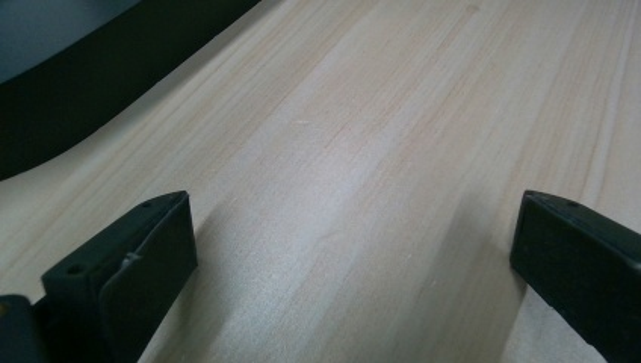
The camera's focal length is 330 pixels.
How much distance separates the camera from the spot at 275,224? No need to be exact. 11 centimetres
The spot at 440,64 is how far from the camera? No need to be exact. 13 centimetres
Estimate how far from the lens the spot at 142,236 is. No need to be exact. 7 centimetres
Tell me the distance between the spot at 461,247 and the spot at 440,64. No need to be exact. 8 centimetres
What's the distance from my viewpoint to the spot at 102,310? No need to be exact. 5 centimetres
